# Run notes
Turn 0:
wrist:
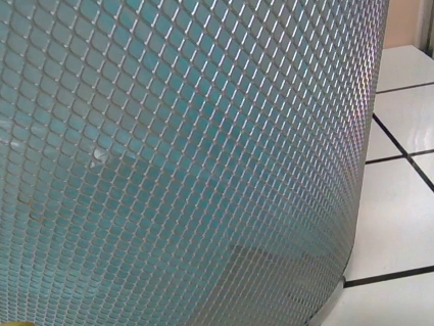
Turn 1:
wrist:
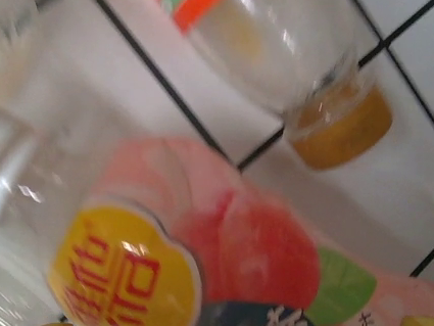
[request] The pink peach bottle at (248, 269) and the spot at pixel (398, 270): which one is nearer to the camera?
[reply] The pink peach bottle at (248, 269).
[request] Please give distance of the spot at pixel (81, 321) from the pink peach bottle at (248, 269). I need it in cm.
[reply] Roughly 4.8 cm.
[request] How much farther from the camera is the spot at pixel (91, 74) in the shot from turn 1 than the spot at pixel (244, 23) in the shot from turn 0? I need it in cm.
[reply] 7.9 cm.
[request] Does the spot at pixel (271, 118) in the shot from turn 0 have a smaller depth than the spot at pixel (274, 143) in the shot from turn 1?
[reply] Yes.
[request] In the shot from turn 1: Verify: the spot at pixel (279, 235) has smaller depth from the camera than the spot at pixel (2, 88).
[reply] Yes.
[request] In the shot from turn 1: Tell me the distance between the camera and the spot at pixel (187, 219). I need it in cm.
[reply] Roughly 10.8 cm.
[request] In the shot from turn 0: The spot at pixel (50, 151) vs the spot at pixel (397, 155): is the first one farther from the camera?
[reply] No.
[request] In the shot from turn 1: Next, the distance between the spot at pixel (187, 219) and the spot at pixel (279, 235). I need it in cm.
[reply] Roughly 2.7 cm.
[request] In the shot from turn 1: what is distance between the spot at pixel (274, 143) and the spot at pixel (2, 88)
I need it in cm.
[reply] Roughly 11.1 cm.
